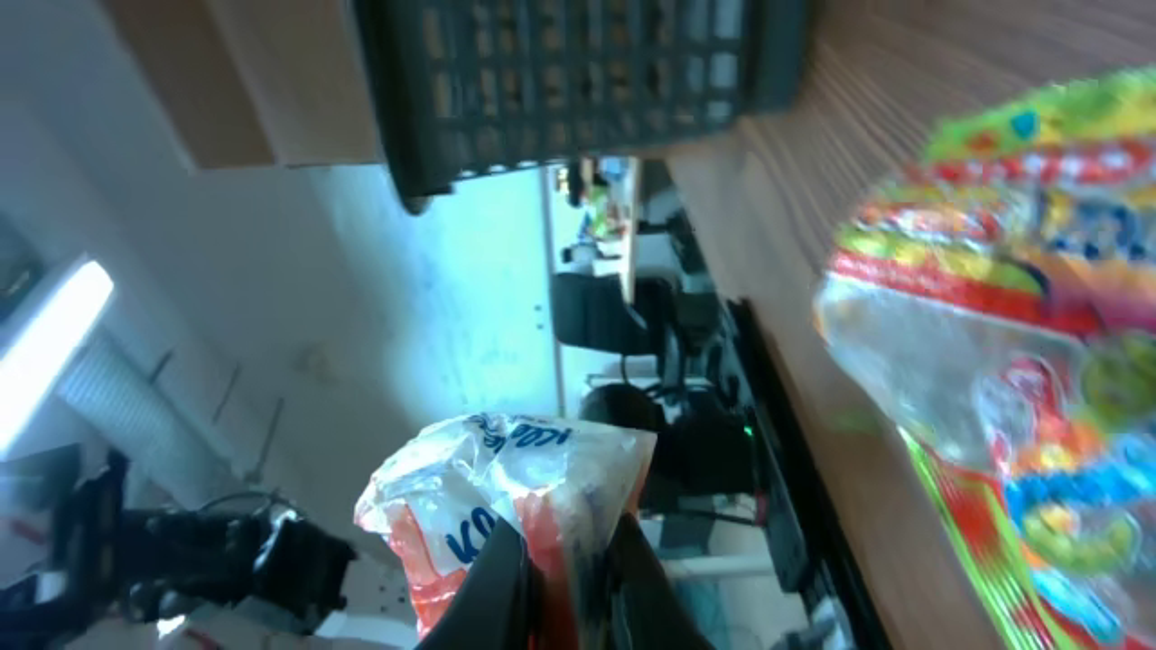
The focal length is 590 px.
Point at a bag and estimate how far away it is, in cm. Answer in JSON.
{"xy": [1012, 309], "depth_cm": 15.1}
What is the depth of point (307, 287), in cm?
299.3
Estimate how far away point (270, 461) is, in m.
3.60
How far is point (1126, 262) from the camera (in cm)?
13.4
